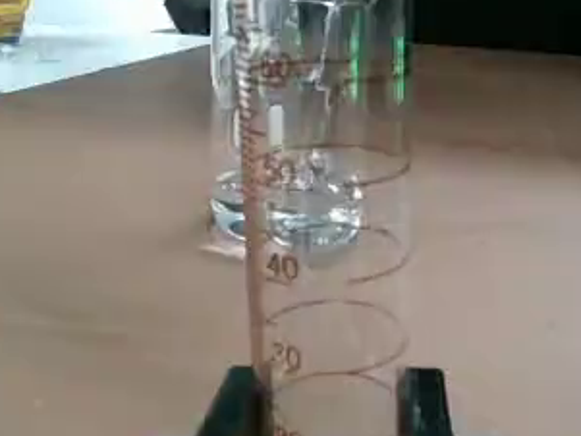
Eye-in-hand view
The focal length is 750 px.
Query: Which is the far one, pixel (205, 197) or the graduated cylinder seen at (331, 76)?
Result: pixel (205, 197)
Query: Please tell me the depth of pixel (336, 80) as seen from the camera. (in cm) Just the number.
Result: 11.4
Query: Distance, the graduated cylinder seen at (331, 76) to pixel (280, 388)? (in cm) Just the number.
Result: 5.5
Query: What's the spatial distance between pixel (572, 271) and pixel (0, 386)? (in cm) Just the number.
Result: 23.8
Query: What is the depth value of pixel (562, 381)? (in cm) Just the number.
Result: 24.8
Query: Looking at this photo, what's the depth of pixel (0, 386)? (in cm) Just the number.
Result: 25.0
